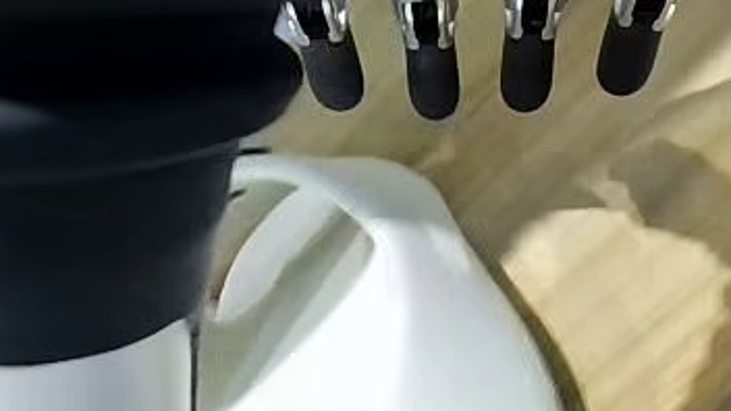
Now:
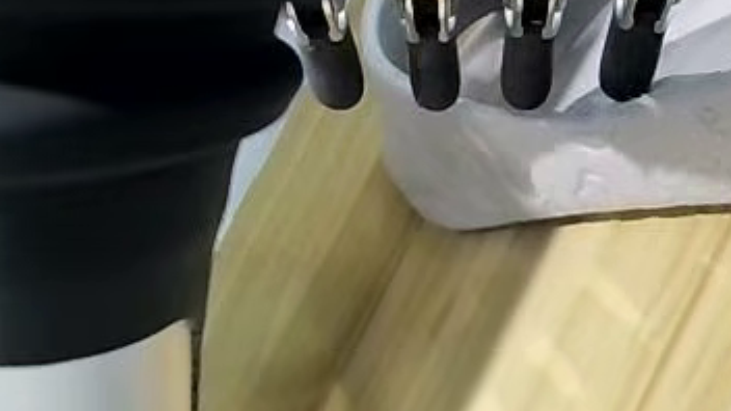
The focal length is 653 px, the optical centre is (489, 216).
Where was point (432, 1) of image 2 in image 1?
on the gripper
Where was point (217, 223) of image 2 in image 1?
on the gripper
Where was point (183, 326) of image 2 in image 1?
on the gripper
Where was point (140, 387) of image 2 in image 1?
on the gripper
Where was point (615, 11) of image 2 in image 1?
on the gripper
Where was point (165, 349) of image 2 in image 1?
on the gripper
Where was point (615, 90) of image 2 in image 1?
on the gripper
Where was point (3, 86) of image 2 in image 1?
on the gripper
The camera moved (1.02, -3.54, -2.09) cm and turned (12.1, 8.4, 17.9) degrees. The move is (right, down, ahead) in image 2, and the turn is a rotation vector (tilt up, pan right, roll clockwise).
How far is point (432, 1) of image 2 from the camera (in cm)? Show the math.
Same point in image 1: it moves with the camera, so can't triangulate
Depth: about 14.0 cm
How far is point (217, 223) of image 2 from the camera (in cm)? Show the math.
Same point in image 1: it moves with the camera, so can't triangulate
Depth: about 6.6 cm
